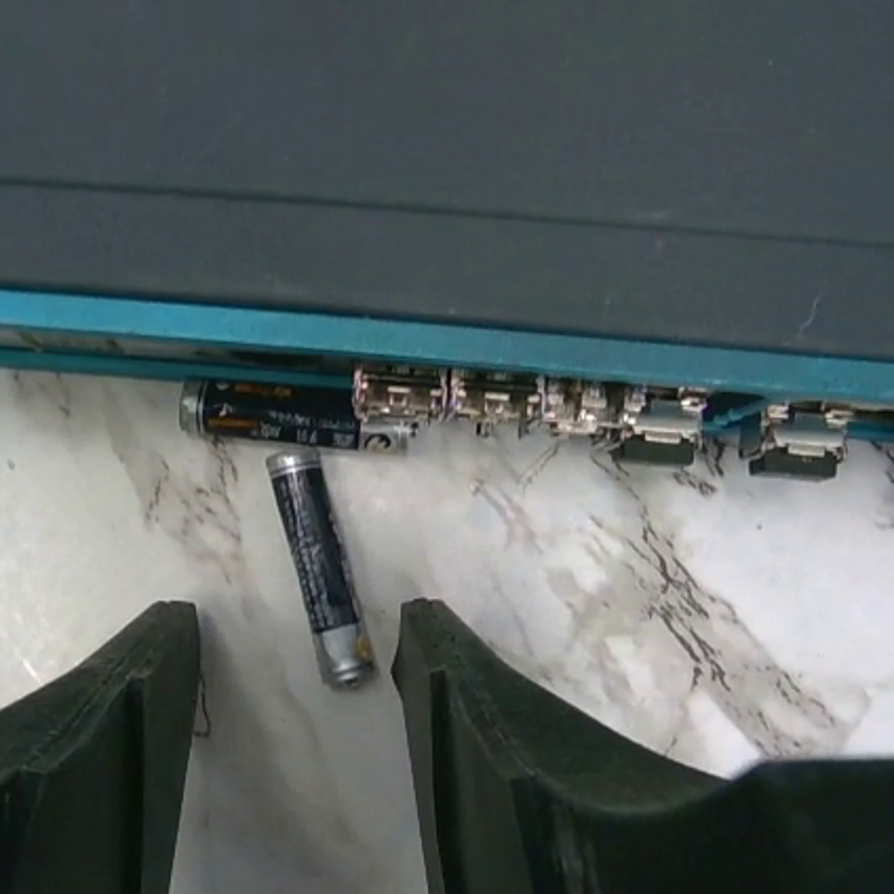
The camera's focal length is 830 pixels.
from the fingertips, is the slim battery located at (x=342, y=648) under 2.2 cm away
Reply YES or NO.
YES
